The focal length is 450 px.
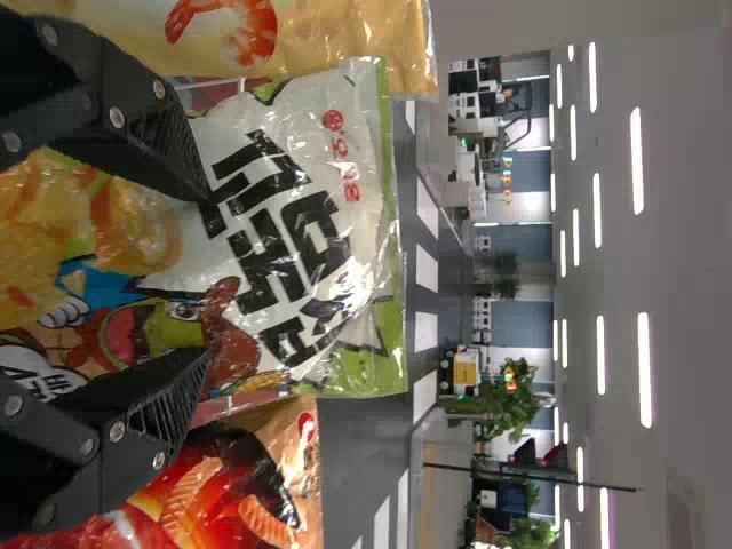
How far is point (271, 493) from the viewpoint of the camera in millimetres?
213

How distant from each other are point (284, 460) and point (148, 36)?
0.696 feet

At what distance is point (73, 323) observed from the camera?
176 mm

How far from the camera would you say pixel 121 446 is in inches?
4.74

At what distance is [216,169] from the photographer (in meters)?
0.176

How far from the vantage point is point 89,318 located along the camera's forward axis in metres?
0.177

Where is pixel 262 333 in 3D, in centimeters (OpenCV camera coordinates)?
(-4.6, 2.6, 19.1)

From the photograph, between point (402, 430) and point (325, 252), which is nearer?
point (325, 252)

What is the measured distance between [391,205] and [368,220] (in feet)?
0.046

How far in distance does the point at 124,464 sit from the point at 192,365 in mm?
44

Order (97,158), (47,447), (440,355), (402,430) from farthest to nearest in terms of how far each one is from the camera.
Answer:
(440,355), (402,430), (97,158), (47,447)

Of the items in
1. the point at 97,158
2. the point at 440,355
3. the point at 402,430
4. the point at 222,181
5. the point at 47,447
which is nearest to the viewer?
the point at 47,447

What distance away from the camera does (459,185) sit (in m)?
6.814

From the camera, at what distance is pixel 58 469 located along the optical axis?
0.105 m

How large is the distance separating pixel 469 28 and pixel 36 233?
2.120 metres

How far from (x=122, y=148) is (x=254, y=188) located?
2.27 inches

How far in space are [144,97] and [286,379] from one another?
0.126m

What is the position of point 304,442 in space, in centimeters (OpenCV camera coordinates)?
(-3.5, 8.9, 23.6)

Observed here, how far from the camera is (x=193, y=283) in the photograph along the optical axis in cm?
18.1

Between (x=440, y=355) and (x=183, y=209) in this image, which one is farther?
(x=440, y=355)

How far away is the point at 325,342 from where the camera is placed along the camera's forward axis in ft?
0.671

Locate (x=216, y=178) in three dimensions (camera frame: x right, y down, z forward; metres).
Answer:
(-0.060, -0.036, 0.176)
